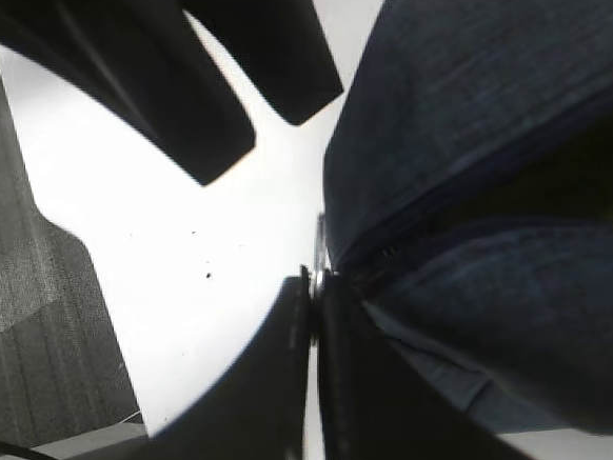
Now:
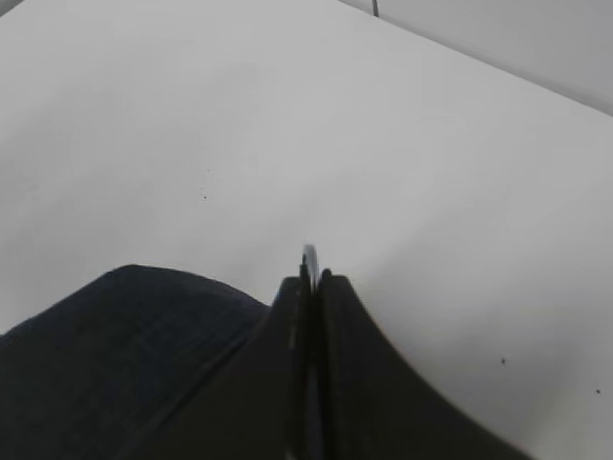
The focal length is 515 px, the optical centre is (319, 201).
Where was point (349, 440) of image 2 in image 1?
on the gripper
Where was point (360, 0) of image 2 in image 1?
out of view
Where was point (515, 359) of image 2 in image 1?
out of view
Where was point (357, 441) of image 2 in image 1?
on the gripper
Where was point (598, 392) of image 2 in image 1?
out of view
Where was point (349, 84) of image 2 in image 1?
out of view
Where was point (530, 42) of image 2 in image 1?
out of view
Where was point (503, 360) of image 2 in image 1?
out of view
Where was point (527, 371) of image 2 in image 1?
out of view
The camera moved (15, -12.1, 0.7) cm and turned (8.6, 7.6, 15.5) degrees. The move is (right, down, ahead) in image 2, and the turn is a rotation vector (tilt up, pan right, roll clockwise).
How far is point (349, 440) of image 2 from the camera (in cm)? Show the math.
Same point in image 1: it moves with the camera, so can't triangulate
Estimated depth ~ 6.2 cm
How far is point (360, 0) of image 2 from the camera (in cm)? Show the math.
Same point in image 1: out of view, so can't triangulate
Estimated depth ~ 48.7 cm
